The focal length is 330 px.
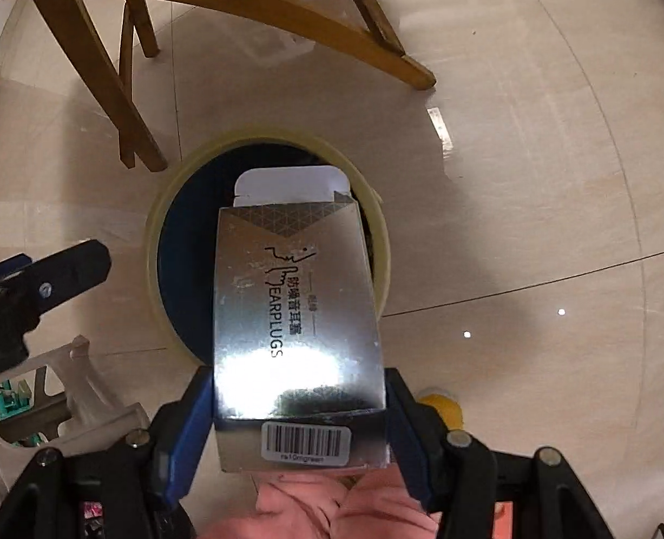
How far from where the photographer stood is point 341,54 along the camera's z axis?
0.479 metres

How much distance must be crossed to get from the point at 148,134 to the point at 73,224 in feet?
1.551

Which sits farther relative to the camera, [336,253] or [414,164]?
[414,164]

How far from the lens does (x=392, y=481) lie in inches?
14.73

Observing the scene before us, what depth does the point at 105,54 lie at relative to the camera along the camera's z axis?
0.748ft

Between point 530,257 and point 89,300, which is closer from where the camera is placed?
point 530,257

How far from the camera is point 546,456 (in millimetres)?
64

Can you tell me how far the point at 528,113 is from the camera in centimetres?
41.1

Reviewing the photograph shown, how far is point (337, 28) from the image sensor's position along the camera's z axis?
27.5 cm

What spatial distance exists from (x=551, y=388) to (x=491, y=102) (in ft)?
1.483

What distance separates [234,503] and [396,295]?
0.576 m

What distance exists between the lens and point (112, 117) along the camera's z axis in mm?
326

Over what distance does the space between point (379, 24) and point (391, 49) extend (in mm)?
36

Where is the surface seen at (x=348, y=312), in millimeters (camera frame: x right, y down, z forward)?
(6, 15, 115)

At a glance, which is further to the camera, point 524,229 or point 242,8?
point 524,229

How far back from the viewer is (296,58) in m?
0.498

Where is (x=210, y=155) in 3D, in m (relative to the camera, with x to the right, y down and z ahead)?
(-0.106, -0.103, 0.271)
